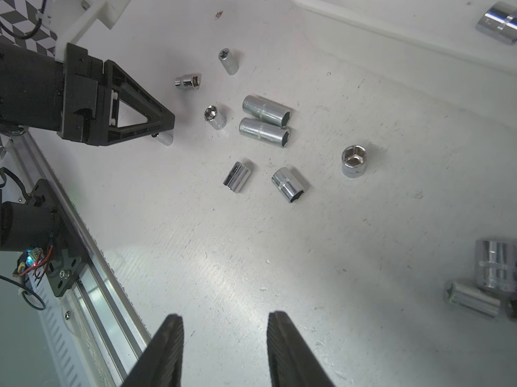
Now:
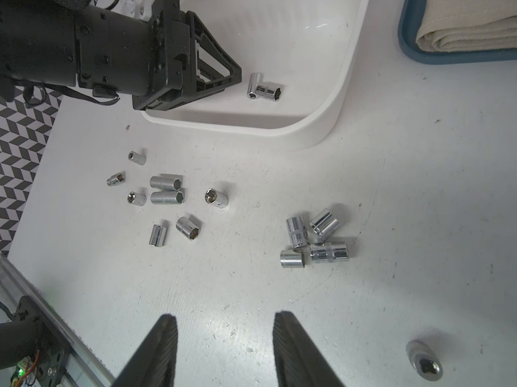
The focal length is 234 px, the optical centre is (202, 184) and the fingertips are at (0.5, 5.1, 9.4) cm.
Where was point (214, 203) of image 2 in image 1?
[351, 167]
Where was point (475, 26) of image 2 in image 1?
out of view
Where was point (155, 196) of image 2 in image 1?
[248, 125]
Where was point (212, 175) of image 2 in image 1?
[345, 125]
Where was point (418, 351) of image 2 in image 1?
out of view
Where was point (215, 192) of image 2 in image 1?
[363, 152]
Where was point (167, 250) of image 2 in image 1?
[243, 200]
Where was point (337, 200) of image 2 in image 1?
out of view
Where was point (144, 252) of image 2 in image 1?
[208, 190]
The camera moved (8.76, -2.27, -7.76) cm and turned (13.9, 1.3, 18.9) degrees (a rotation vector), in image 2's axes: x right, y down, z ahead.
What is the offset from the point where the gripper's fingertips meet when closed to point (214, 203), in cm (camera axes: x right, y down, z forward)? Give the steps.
In image 1: (351, 167)
Lens distortion: small
Without the rotation = (351, 167) rotated by (-13.9, -1.3, -18.9) degrees = (338, 177)
Disparity in x = 338 - 214 = 124 px
Pixels from centre = 338 - 202 = 136 px
Depth = (focal length * move right - pixels from centre * move ahead) / disparity = (234 * 8.76 - 136 * (-7.76)) / 124 = (2049.84 - (-1055.36)) / 124 = 3105.2 / 124 = 25.0 cm
Right of the camera ≈ 1.2 cm
Down from the camera ≈ 1.9 cm
Offset = (right, down, depth) - fingertips = (1.2, 1.9, 25.0) - (0.5, 5.1, 9.4) = (0.7, -3.2, 15.6) cm
Would closing now pinch that exact spot? no
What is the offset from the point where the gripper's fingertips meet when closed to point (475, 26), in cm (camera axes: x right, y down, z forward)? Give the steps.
In image 1: out of view, so can't triangulate
Depth by eye ≈ 16.7 cm
Right of the camera ≈ 19.5 cm
Down from the camera ≈ -10.7 cm
Offset = (right, down, depth) - fingertips = (19.5, -10.7, 16.7) - (0.5, 5.1, 9.4) = (19.0, -15.8, 7.3) cm
Would closing now pinch that exact spot? no
